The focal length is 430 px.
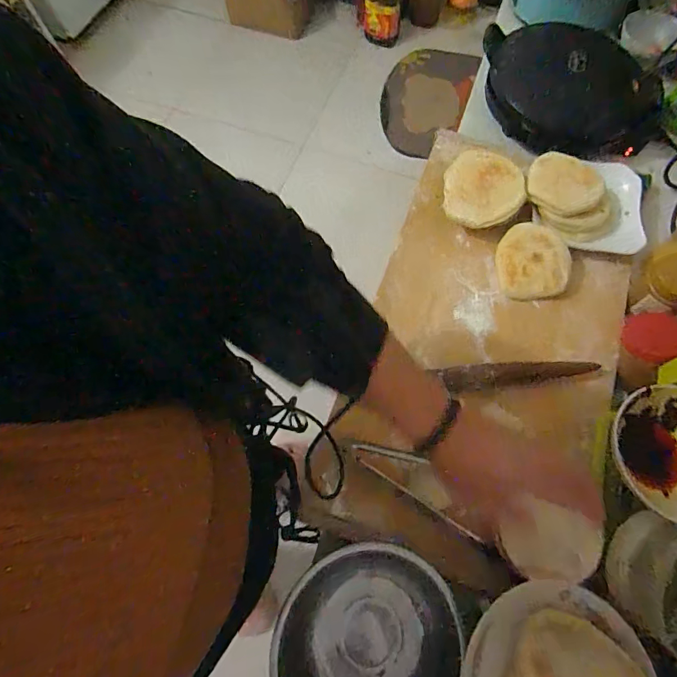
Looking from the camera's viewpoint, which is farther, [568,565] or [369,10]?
[369,10]

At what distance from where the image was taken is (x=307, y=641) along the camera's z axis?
0.530m

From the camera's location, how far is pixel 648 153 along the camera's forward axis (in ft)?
2.390

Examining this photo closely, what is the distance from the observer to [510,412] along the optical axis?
54.4cm

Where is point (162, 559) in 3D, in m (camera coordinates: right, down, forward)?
(-0.112, 0.144, 0.312)

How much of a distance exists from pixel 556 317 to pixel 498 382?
0.517ft

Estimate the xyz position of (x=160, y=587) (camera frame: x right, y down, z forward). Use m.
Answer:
(-0.110, 0.157, 0.302)

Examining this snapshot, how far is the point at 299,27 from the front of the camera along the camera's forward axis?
6.712 ft

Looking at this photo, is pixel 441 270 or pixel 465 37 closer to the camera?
pixel 441 270

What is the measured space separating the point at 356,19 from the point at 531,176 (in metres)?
1.857

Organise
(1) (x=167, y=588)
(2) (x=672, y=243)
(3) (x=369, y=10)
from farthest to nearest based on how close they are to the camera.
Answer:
(3) (x=369, y=10) > (2) (x=672, y=243) > (1) (x=167, y=588)

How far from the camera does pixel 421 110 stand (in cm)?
186.9

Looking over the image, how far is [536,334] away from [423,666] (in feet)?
1.428

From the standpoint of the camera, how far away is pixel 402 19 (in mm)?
1989

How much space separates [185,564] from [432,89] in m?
2.114

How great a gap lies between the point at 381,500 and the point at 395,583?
0.350 feet

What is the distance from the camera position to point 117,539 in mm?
308

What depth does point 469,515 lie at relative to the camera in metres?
0.507

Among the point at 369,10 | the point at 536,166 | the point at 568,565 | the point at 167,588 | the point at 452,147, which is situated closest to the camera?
the point at 167,588

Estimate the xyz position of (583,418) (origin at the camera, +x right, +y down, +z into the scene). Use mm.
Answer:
(322, 103, 539)

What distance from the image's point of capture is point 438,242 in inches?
26.40

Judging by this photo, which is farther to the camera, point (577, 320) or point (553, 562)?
point (577, 320)

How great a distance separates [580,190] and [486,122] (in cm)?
26.8
